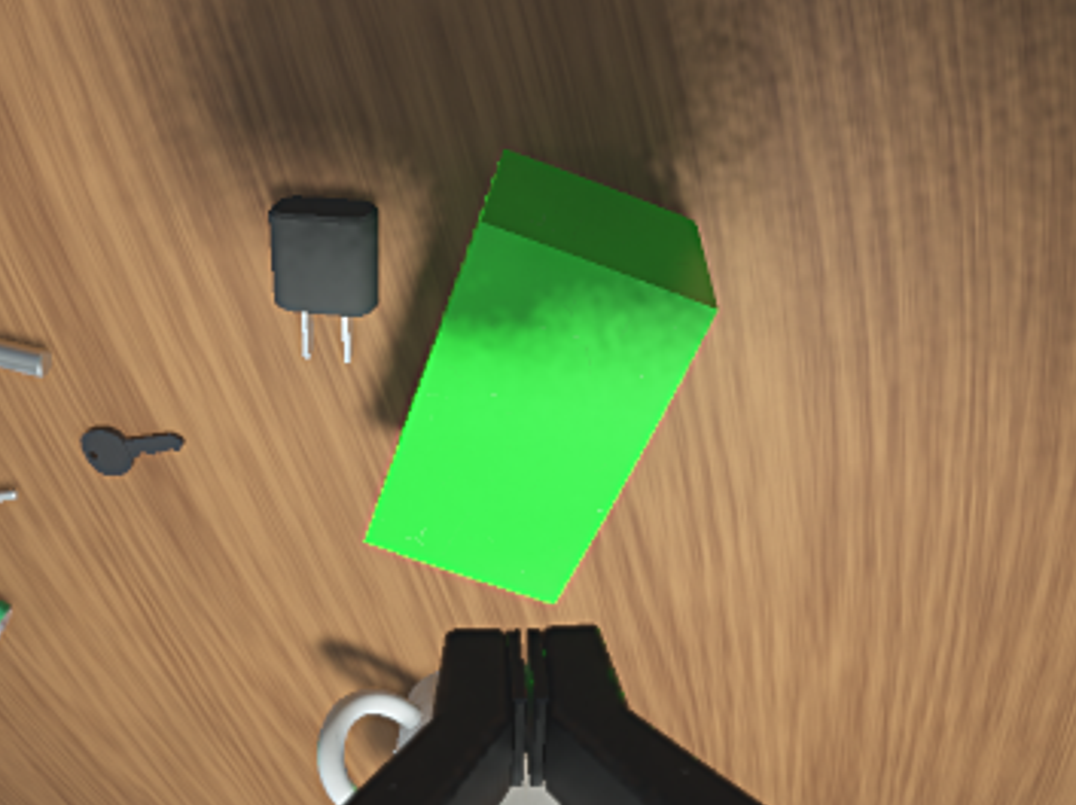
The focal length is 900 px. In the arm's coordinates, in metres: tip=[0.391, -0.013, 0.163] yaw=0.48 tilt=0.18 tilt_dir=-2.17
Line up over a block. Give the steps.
Block: at (544, 379)
Where the gripper would land: (554, 374)
Error right in the picture: about -0.002 m
Error up in the picture: about -0.001 m
Picture right, in the arm's axes = (cos(yaw), sin(yaw)) = (cos(0.48), sin(0.48)) = (0.887, 0.462)
Picture up, in the arm's axes = (-sin(yaw), cos(yaw)) = (-0.462, 0.887)
Move = error right * picture right + error up * picture up = -0.002 * (0.887, 0.462) + (-0.001) * (-0.462, 0.887) = (-0.001, -0.002) m
Goal = tip + move = (0.391, -0.013) + (-0.001, -0.002) = (0.390, -0.015) m
Length of the move = sqrt((-0.001)^2 + (-0.002)^2) = 0.002 m
Lined up to begin with (within 0.02 m)? 0.002 < 0.02, so yes
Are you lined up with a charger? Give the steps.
Charger: at (324, 260)
Where the gripper would land: (554, 374)
Error right in the picture: about -0.065 m
Error up in the picture: about 0.009 m
Picture right, in the arm's axes = (cos(yaw), sin(yaw)) = (cos(0.48), sin(0.48)) = (0.887, 0.462)
Picture up, in the arm's axes = (-sin(yaw), cos(yaw)) = (-0.462, 0.887)
Move = error right * picture right + error up * picture up = -0.065 * (0.887, 0.462) + 0.009 * (-0.462, 0.887) = (-0.062, -0.022) m
Goal = tip + move = (0.391, -0.013) + (-0.062, -0.022) = (0.329, -0.035) m
Length of the move = sqrt((-0.062)^2 + (-0.022)^2) = 0.066 m
Lined up (within 0.02 m)? 0.066 >= 0.02, so no
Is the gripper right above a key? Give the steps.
Key: at (123, 449)
Where the gripper would land: (554, 374)
Error right in the picture: about -0.154 m
Error up in the picture: about -0.077 m
Picture right, in the arm's axes = (cos(yaw), sin(yaw)) = (cos(0.48), sin(0.48)) = (0.887, 0.462)
Picture up, in the arm's axes = (-sin(yaw), cos(yaw)) = (-0.462, 0.887)
Move = error right * picture right + error up * picture up = -0.154 * (0.887, 0.462) + (-0.077) * (-0.462, 0.887) = (-0.101, -0.139) m
Goal = tip + move = (0.391, -0.013) + (-0.101, -0.139) = (0.290, -0.152) m
Length of the move = sqrt((-0.101)^2 + (-0.139)^2) = 0.172 m
Lined up (within 0.02 m)? 0.172 >= 0.02, so no
